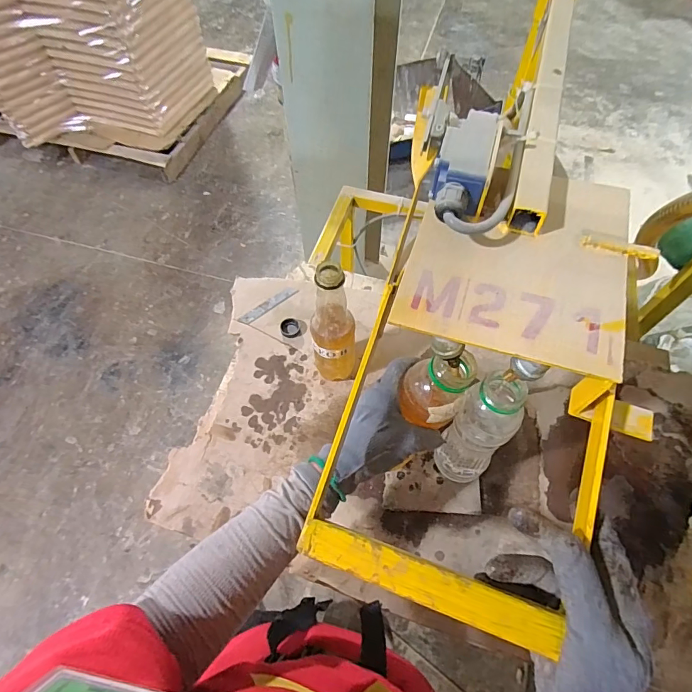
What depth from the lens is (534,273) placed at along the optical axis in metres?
0.33

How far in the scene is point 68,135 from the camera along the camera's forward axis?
200.8 cm

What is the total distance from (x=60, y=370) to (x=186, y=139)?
1.24m

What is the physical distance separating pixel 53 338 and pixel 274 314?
1.29 metres

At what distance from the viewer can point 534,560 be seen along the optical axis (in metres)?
0.30

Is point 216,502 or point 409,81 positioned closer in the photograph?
point 216,502

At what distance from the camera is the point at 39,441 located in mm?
1354

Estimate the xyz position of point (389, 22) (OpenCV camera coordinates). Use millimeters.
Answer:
(102, -757, 1006)

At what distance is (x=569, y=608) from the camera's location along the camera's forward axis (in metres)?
0.26

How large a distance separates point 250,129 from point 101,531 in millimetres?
1915

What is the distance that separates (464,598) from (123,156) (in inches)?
90.06

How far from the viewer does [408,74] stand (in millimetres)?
2128

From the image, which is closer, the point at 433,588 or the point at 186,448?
the point at 433,588

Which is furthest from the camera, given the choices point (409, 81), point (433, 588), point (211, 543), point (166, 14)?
point (409, 81)

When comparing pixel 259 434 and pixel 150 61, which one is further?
pixel 150 61

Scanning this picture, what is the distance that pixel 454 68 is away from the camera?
2171mm

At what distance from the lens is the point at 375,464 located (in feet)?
1.20

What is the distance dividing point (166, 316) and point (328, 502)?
1430mm

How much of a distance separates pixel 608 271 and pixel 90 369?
158.8 cm

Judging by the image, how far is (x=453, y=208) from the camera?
12.34 inches

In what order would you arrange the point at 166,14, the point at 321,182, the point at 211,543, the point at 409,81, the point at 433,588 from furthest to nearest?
the point at 409,81, the point at 166,14, the point at 321,182, the point at 211,543, the point at 433,588

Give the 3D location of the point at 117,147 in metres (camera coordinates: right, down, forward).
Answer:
(-1.063, -0.920, 1.992)

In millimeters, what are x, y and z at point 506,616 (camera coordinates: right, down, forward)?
(100, 169, 267)
